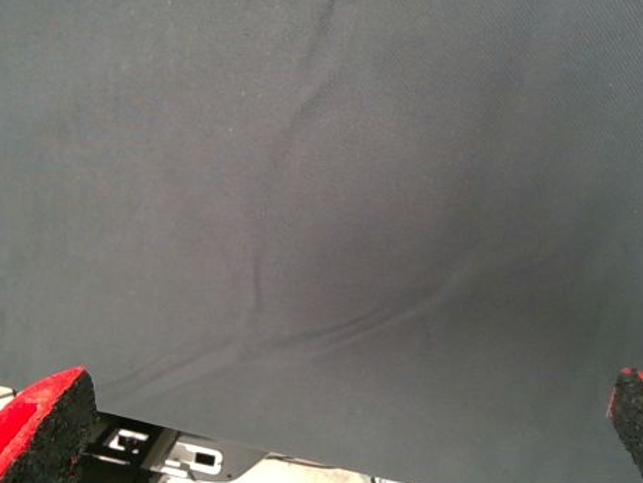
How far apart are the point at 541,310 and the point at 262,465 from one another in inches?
58.86

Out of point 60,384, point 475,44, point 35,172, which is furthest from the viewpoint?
point 35,172

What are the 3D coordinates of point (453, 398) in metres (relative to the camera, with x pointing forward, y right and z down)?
(0.250, 0.061, 0.073)

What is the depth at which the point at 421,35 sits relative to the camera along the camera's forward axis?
19.7 centimetres

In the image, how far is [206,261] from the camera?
9.15 inches

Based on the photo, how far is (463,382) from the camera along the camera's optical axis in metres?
0.247

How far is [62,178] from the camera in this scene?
222 millimetres

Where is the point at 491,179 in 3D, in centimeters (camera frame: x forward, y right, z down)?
(21.4, 6.7, -2.4)

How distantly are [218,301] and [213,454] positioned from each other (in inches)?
35.02

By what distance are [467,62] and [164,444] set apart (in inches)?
25.96

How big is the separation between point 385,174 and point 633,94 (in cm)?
9.5

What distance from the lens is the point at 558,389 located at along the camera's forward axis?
24.5cm

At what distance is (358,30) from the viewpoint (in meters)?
0.198

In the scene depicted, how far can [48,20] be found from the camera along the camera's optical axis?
0.659ft

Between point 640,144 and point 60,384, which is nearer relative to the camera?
point 60,384

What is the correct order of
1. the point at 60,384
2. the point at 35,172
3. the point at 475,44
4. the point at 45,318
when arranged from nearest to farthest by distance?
1. the point at 60,384
2. the point at 475,44
3. the point at 35,172
4. the point at 45,318

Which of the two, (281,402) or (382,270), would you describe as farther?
(281,402)

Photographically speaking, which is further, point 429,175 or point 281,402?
point 281,402

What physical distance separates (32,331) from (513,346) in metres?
0.222

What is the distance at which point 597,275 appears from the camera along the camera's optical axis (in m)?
0.226

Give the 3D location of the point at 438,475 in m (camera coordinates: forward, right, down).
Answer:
(0.265, 0.058, 0.117)

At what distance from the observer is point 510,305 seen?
0.232 m

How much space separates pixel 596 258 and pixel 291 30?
152 mm
